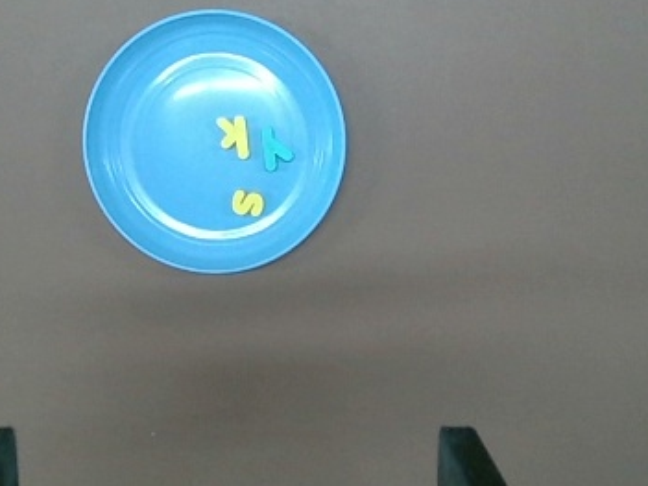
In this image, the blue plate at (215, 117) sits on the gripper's left.
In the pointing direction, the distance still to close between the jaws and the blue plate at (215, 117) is 39.4 centimeters.
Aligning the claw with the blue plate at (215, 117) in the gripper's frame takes 3.7 centimeters left and 7.0 centimeters up.
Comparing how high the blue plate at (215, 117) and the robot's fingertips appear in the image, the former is higher.
